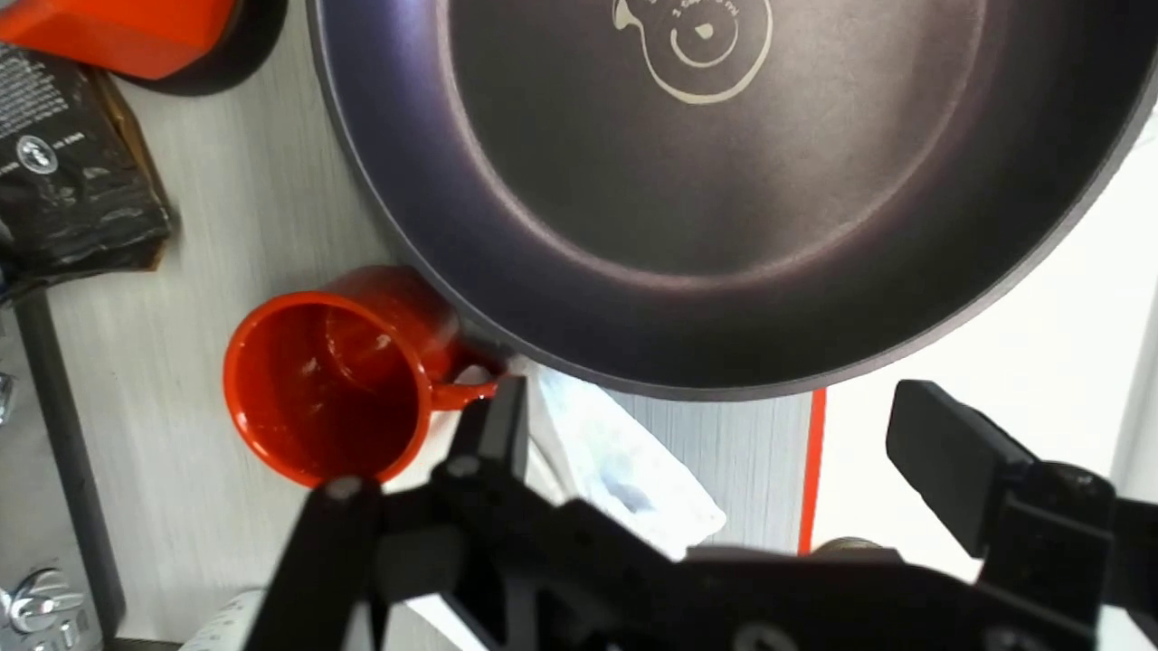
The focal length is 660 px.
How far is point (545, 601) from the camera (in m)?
0.098
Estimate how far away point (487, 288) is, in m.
0.295
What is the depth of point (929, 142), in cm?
29.2
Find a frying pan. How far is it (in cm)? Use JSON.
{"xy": [721, 191], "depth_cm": 30.9}
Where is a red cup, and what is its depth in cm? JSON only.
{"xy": [347, 355], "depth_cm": 35.9}
